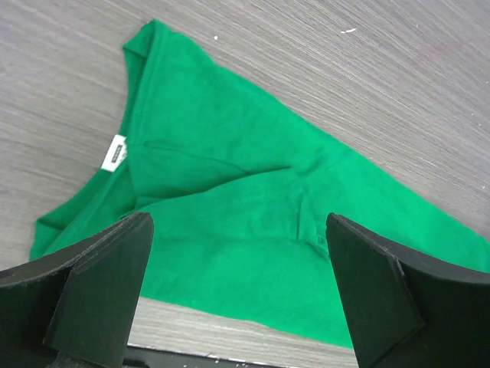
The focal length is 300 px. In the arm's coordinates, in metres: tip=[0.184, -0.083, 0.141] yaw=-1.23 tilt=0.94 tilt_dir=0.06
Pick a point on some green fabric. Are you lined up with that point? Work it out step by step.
Green fabric: at (239, 182)
Spot straight below the gripper: (188, 207)
Offset right in the image ≈ 0.049 m
Offset up in the image ≈ 0.023 m
Image right, in the arm's axes = (cos(yaw), sin(yaw)) = (cos(-1.23), sin(-1.23)) = (0.334, -0.942)
Image up, in the arm's axes = (-sin(yaw), cos(yaw)) = (0.942, 0.334)
Move = offset right * image right + offset up * image up = 0.049 * (0.334, -0.942) + 0.023 * (0.942, 0.334) = (0.038, -0.038) m
Goal = tip + move = (0.184, -0.083) + (0.038, -0.038) = (0.222, -0.121) m
Distance to move = sqrt(0.038^2 + (-0.038)^2) = 0.054 m
Lined up (within 0.02 m)? 0.054 >= 0.02, so no
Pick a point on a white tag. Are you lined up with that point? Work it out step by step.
White tag: at (116, 155)
Spot straight below the gripper: (188, 207)
Offset right in the image ≈ -0.059 m
Offset up in the image ≈ 0.044 m
Image right, in the arm's axes = (cos(yaw), sin(yaw)) = (cos(-1.23), sin(-1.23)) = (0.334, -0.942)
Image up, in the arm's axes = (-sin(yaw), cos(yaw)) = (0.942, 0.334)
Move = offset right * image right + offset up * image up = -0.059 * (0.334, -0.942) + 0.044 * (0.942, 0.334) = (0.022, 0.070) m
Goal = tip + move = (0.184, -0.083) + (0.022, 0.070) = (0.206, -0.013) m
Distance to move = sqrt(0.022^2 + 0.070^2) = 0.073 m
Lined up (within 0.02 m)? 0.073 >= 0.02, so no
